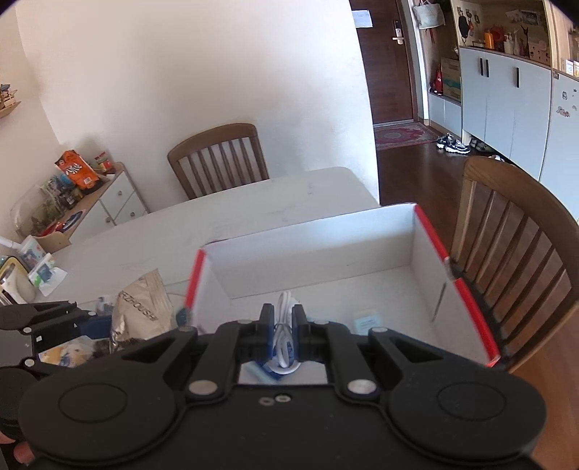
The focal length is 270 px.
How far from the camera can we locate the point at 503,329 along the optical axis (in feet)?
1.64

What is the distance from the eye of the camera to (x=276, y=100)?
3.561ft

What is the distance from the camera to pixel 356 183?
0.55 m

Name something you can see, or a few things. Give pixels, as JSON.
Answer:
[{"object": "white cable", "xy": [284, 340]}]

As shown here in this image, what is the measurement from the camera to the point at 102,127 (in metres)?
1.04

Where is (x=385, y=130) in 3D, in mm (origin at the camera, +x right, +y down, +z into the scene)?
(1087, -1245, 2530)

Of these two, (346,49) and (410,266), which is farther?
(346,49)

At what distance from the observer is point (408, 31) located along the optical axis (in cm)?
186.6

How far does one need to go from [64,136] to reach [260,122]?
109.7cm

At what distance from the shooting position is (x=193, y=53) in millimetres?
896

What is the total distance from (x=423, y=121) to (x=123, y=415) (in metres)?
3.25

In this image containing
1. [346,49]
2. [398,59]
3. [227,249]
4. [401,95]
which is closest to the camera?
[227,249]

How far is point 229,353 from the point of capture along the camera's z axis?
72 millimetres

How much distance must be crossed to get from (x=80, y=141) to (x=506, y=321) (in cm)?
190.3

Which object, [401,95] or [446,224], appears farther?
[401,95]

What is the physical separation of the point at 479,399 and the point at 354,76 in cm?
129.7

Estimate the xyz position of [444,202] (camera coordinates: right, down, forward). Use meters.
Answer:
(1.066, -0.299, 1.544)

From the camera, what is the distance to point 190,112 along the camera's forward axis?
107.9 centimetres
